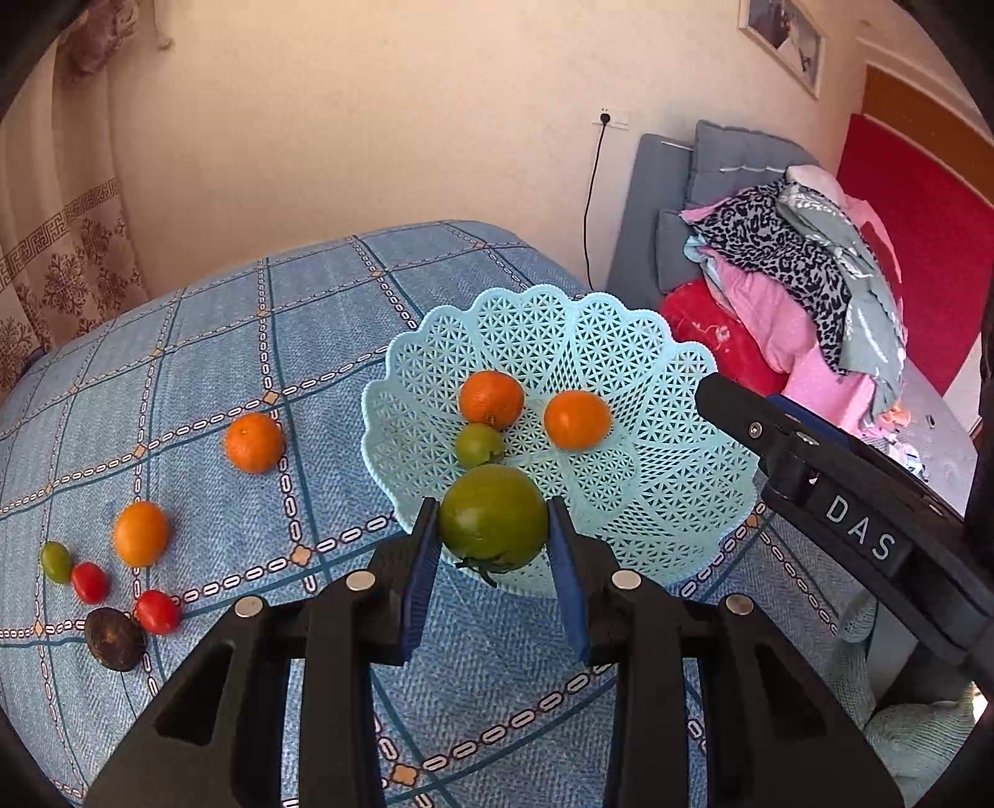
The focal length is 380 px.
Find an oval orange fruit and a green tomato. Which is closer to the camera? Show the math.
Oval orange fruit: pixel (578, 419), depth ≈ 21.3 cm
Green tomato: pixel (491, 514), depth ≈ 10.7 cm
Compare the depths: 10.7 < 21.3
Closer to the camera: green tomato
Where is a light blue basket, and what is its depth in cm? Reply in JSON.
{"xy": [664, 486], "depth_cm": 21.0}
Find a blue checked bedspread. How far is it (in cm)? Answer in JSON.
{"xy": [495, 716], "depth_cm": 13.6}
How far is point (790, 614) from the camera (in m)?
0.16
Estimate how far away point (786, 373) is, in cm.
94.5
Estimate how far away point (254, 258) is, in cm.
87.5
